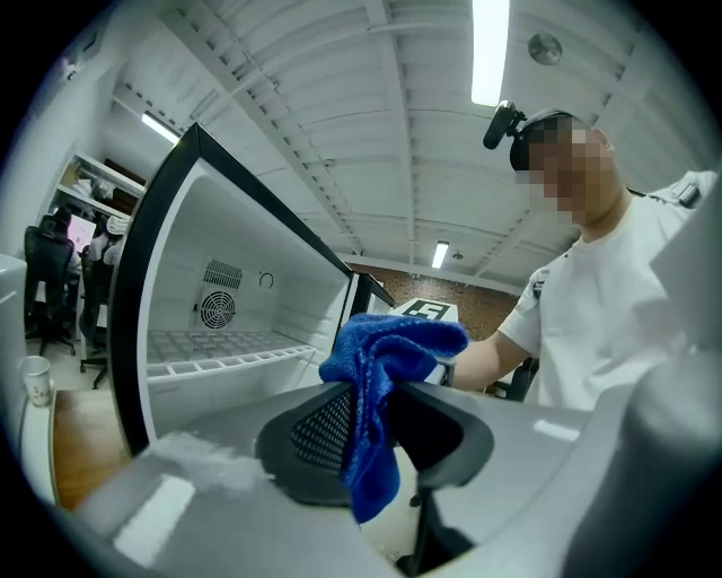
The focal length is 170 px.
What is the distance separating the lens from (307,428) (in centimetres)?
6.1

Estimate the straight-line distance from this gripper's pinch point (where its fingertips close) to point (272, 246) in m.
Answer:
0.267

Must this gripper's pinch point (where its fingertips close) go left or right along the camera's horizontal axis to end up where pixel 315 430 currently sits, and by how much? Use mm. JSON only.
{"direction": "left", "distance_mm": 32}

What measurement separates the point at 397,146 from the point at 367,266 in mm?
3175

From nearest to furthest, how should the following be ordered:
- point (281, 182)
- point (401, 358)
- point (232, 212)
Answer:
point (401, 358)
point (232, 212)
point (281, 182)

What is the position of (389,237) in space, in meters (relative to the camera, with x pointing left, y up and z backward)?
(-0.484, 1.236, -3.580)

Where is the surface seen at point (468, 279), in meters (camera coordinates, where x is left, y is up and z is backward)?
(-2.457, 0.366, -3.781)

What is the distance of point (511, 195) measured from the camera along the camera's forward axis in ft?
5.191

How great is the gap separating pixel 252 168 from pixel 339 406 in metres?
3.560

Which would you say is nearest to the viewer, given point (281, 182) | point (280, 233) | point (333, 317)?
point (280, 233)

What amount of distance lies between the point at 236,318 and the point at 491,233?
3.374 metres

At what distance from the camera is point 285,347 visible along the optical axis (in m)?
0.359

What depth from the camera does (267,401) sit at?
0.070 m

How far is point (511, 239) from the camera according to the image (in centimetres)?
220.8

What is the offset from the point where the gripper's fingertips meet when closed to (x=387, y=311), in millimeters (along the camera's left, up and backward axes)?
(-81, -21, -639)

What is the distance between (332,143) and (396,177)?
3.007 feet

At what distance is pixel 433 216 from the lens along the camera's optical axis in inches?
99.69

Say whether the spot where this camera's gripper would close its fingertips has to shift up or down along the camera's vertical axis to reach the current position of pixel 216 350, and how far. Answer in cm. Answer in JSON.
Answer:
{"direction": "down", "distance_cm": 3.6}

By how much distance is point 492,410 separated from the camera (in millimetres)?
53

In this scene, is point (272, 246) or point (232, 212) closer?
point (232, 212)

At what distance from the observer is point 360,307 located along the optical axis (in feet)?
1.410

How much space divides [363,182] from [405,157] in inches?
33.73

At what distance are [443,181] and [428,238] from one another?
1.476 meters

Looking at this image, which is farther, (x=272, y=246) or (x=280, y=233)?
(x=272, y=246)

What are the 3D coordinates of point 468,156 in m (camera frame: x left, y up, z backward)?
(-1.069, 1.462, -1.348)

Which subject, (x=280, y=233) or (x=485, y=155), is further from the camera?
(x=485, y=155)

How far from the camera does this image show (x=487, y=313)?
3512 millimetres
